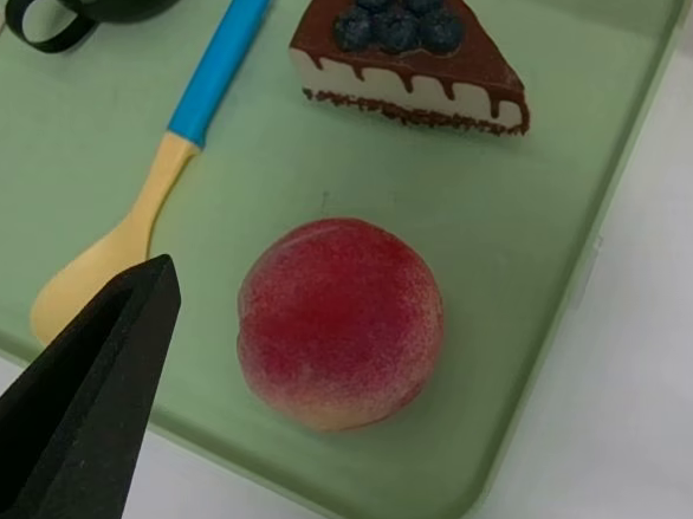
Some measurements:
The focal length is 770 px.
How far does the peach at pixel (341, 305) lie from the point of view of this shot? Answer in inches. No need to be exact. Around 9 inches.
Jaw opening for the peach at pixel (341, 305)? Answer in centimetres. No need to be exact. About 7 centimetres.
